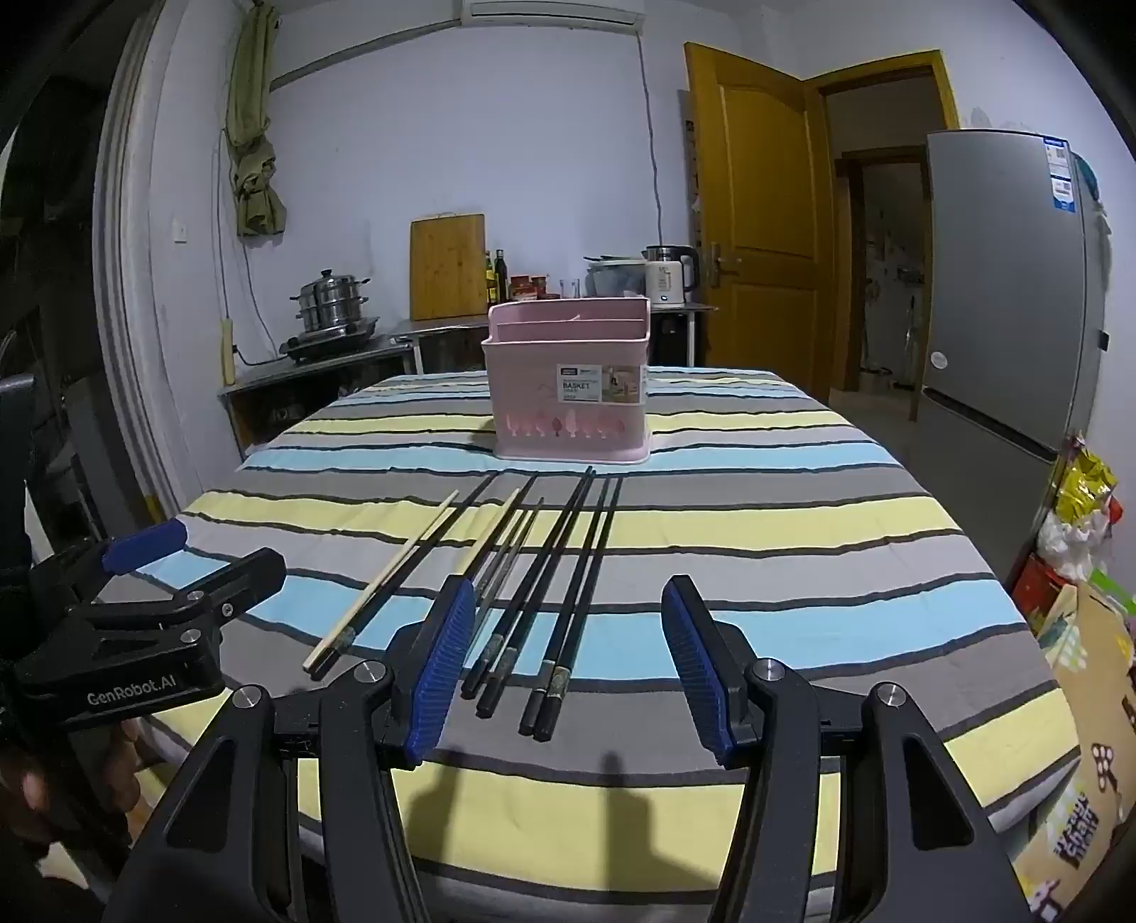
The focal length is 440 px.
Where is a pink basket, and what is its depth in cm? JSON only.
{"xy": [566, 363], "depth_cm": 35.9}
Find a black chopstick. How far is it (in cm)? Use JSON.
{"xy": [546, 722], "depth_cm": 16.6}
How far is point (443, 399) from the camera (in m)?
0.577
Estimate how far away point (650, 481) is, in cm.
35.0
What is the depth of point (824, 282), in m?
1.690
